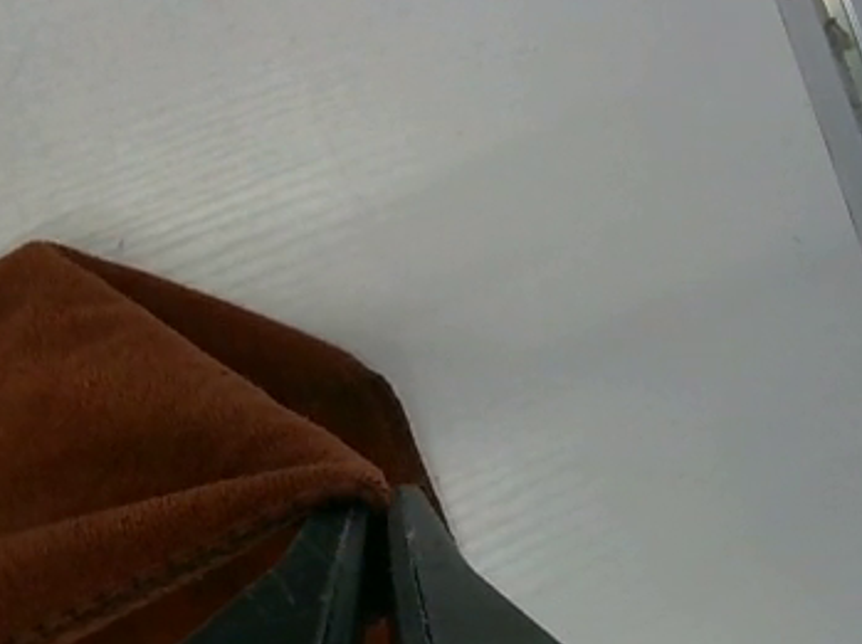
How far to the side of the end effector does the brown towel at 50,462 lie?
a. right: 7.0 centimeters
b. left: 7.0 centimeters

b. left: 7.0 centimeters

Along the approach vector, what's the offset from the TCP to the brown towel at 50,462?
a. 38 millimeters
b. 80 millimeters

a. 38 millimeters

